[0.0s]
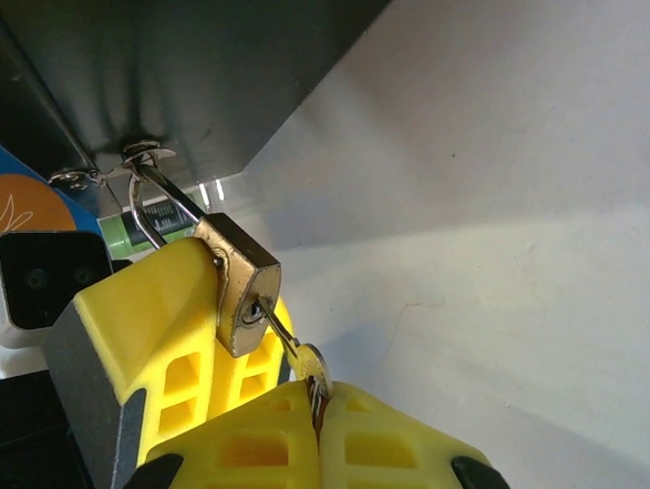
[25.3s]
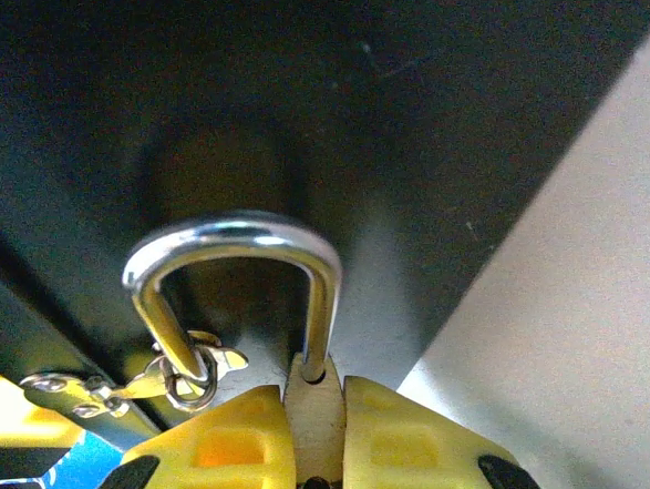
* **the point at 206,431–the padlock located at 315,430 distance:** 2 cm
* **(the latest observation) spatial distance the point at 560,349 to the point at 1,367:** 9 cm
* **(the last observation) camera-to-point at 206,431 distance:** 7 cm
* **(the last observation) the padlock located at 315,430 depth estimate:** 8 cm
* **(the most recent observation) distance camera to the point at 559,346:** 7 cm
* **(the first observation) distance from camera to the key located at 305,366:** 9 cm
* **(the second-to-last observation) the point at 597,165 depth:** 7 cm
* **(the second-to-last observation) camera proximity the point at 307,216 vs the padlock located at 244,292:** The padlock located at 244,292
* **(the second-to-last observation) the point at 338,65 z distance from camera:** 12 cm
